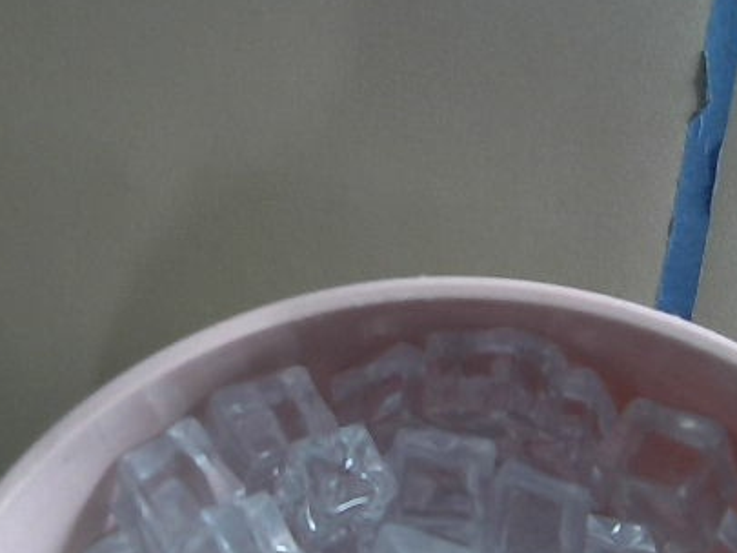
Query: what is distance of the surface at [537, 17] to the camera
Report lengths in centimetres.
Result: 23.1 centimetres
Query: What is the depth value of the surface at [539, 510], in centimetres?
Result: 18.6 centimetres
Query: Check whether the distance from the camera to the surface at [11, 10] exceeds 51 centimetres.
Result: No
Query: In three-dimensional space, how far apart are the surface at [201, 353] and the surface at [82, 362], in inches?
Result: 4.6 inches
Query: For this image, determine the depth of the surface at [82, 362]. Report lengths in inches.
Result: 9.5 inches
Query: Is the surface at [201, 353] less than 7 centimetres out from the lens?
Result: No
